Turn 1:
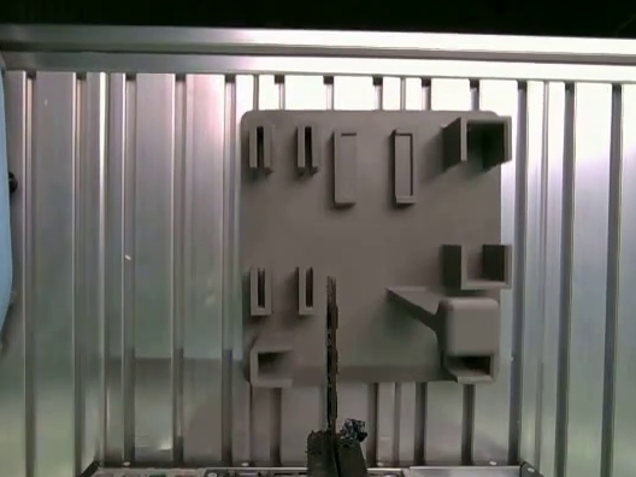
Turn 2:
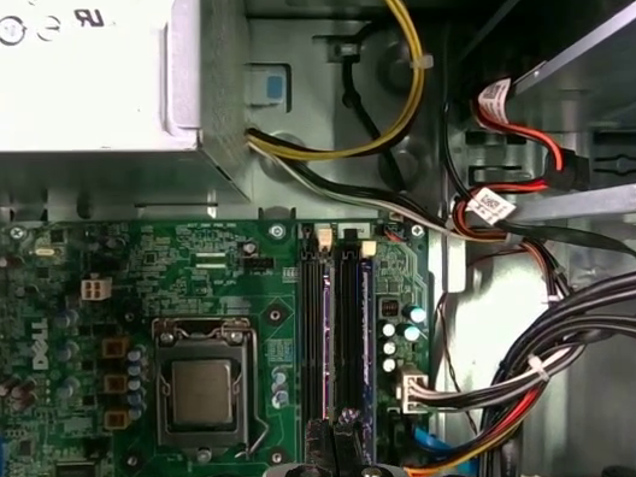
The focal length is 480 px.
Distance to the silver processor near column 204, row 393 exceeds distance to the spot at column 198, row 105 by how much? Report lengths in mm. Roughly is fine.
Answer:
132 millimetres
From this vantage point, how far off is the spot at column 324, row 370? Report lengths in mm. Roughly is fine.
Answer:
242 millimetres
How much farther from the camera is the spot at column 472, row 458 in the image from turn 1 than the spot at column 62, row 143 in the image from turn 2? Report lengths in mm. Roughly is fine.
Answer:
289 millimetres
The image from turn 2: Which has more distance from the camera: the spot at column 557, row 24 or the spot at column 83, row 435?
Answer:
The spot at column 83, row 435
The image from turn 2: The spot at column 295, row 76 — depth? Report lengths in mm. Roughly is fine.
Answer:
259 millimetres
